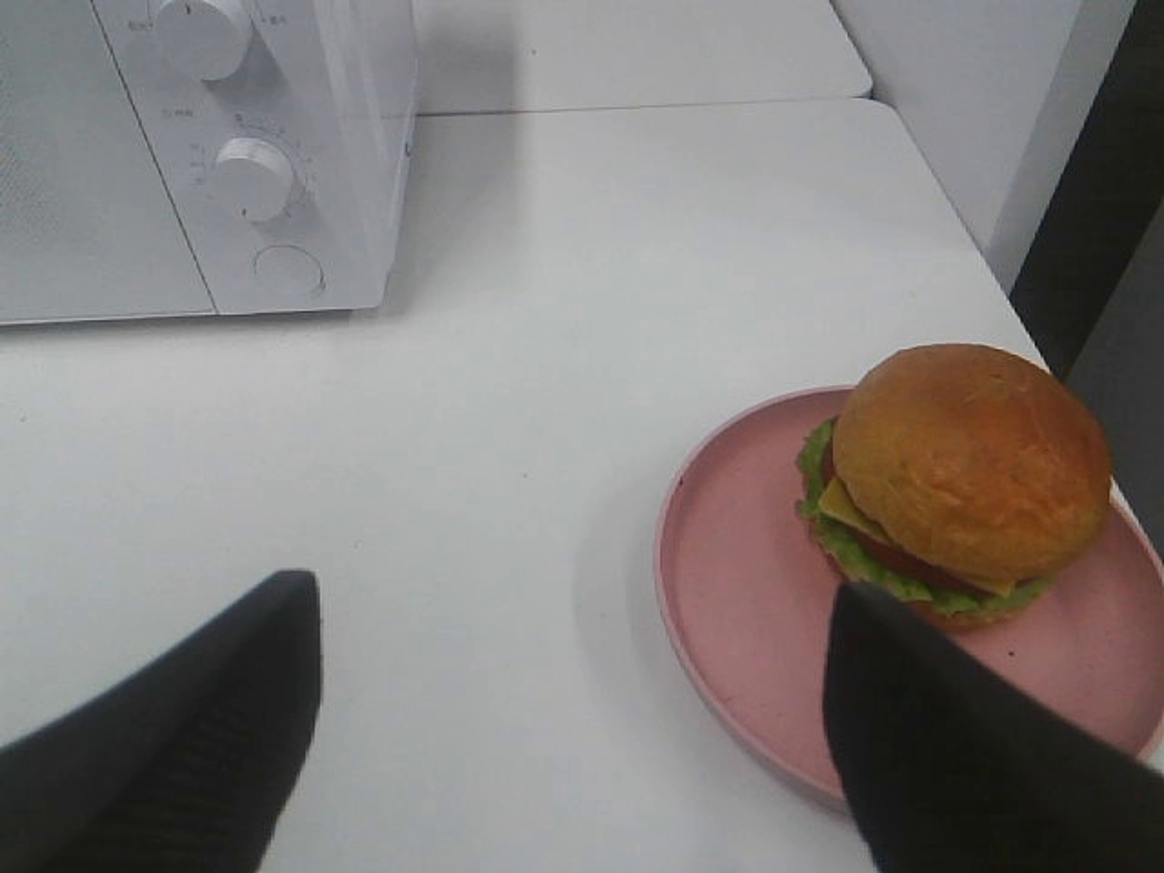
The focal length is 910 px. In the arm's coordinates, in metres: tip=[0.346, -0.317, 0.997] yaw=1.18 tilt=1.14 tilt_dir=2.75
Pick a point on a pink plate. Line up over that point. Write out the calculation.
Pink plate: at (746, 582)
Where the gripper would land: below the picture
Gap right in the picture ≈ 0.078 m
Gap up in the picture ≈ 0.163 m
Picture right, in the arm's axes = (cos(yaw), sin(yaw)) = (cos(1.18), sin(1.18)) = (0.381, 0.925)
Picture up, in the arm's axes = (-sin(yaw), cos(yaw)) = (-0.925, 0.381)
Move = gap right × picture right + gap up × picture up = 0.078 × (0.381, 0.925) + 0.163 × (-0.925, 0.381) = (-0.121, 0.134) m
Goal = tip + move = (0.346, -0.317) + (-0.121, 0.134) = (0.225, -0.183) m
Distance to move = √((-0.121)² + 0.134²) = 0.181 m
Already lined up (within 0.02 m)? 0.181 ≥ 0.02, so no
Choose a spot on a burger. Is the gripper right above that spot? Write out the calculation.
Burger: at (964, 464)
Where the gripper would land: below the picture
Gap right in the picture ≈ 0.144 m
Gap up in the picture ≈ 0.155 m
Picture right, in the arm's axes = (cos(yaw), sin(yaw)) = (cos(1.18), sin(1.18)) = (0.381, 0.925)
Picture up, in the arm's axes = (-sin(yaw), cos(yaw)) = (-0.925, 0.381)
Move = gap right × picture right + gap up × picture up = 0.144 × (0.381, 0.925) + 0.155 × (-0.925, 0.381) = (-0.089, 0.192) m
Goal = tip + move = (0.346, -0.317) + (-0.089, 0.192) = (0.257, -0.125) m
Distance to move = √((-0.089)² + 0.192²) = 0.212 m
Lined up (within 0.02 m)? 0.212 ≥ 0.02, so no
